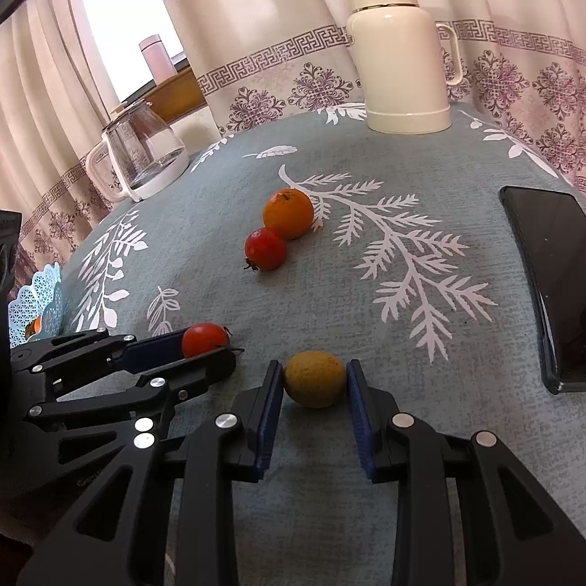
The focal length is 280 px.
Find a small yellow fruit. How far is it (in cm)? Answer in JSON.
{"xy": [313, 382], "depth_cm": 11.0}
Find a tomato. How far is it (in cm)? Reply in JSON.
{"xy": [203, 338], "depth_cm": 14.3}
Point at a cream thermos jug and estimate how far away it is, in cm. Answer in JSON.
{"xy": [404, 68], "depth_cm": 23.5}
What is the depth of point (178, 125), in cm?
57.4
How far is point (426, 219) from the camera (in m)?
0.18
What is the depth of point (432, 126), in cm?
28.4
